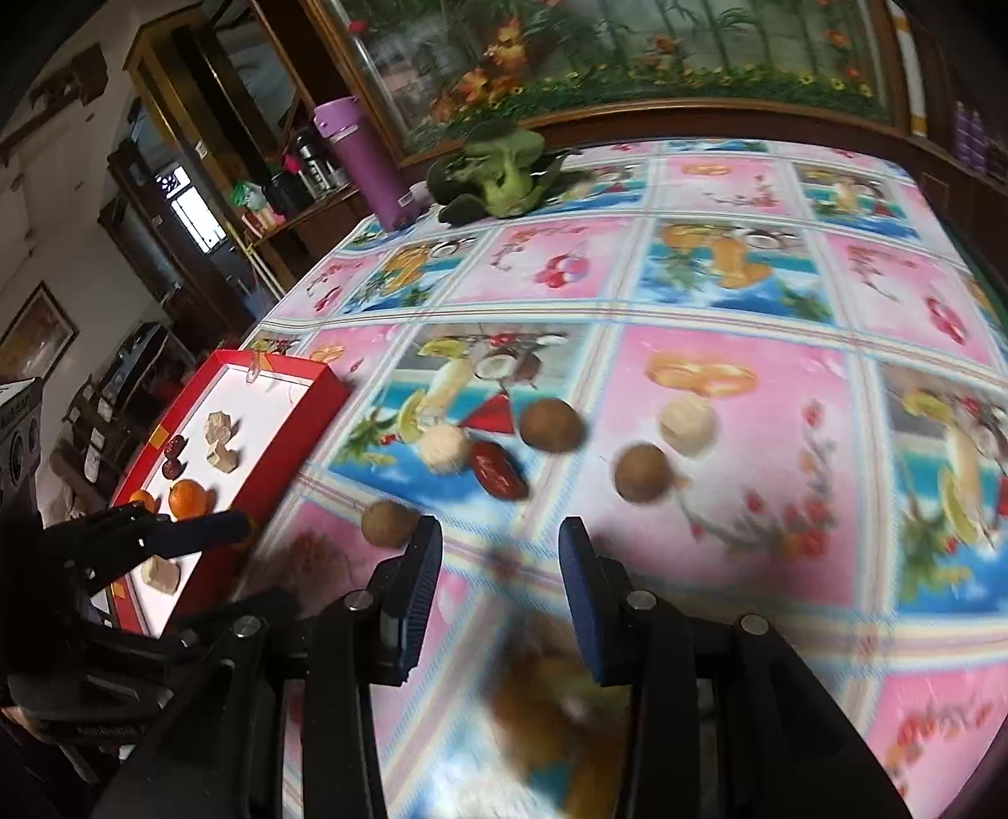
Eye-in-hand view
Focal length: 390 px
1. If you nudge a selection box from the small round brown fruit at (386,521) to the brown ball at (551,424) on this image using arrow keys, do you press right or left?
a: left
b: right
b
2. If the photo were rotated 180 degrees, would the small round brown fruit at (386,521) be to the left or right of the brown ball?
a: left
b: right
b
